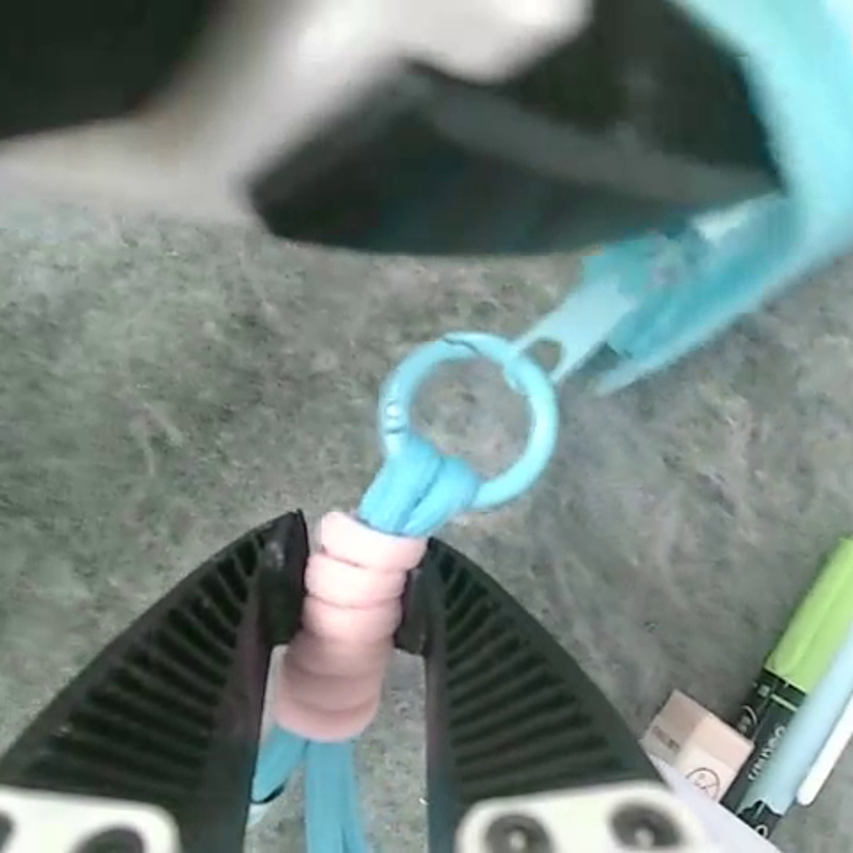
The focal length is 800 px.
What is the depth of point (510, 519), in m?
0.195
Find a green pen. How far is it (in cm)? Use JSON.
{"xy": [814, 628], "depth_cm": 19.5}
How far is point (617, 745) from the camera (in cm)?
8.7
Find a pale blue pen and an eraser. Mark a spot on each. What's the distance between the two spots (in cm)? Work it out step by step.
Pale blue pen: at (837, 713), depth ≈ 19.5 cm
Eraser: at (699, 740), depth ≈ 18.7 cm
Difference in the image plane ≈ 3.7 cm
Depth difference = 19.5 - 18.7 = 0.8 cm
Straight-line distance = √(difference in the image plane² + depth difference²) = √(3.7² + 0.8²) = 3.8 cm
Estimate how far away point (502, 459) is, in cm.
19.4
